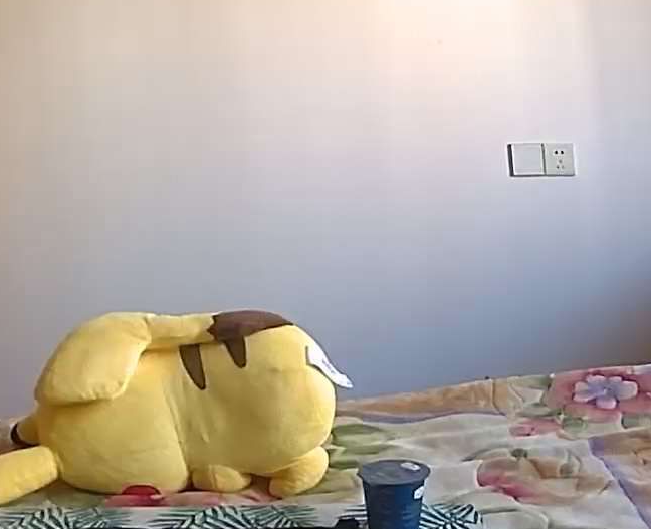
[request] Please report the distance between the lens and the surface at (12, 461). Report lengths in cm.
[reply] approx. 80 cm
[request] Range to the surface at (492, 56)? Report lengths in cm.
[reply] approx. 179 cm
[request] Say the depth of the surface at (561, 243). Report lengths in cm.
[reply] approx. 181 cm
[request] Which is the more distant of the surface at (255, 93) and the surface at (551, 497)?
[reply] the surface at (255, 93)
